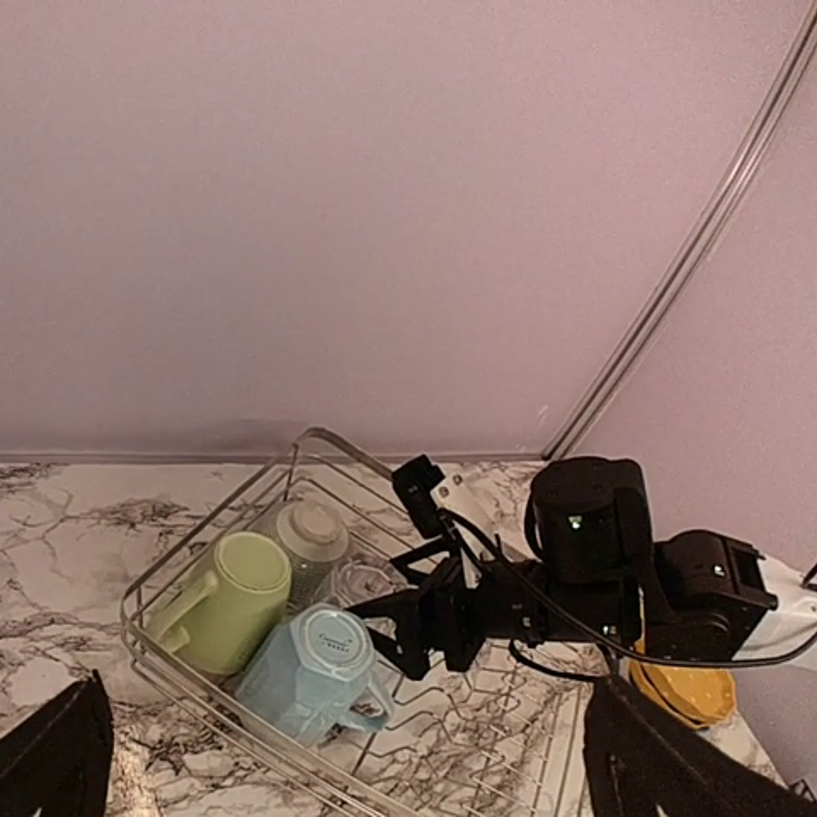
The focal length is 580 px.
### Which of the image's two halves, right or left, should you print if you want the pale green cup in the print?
left

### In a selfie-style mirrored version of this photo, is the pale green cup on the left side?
no

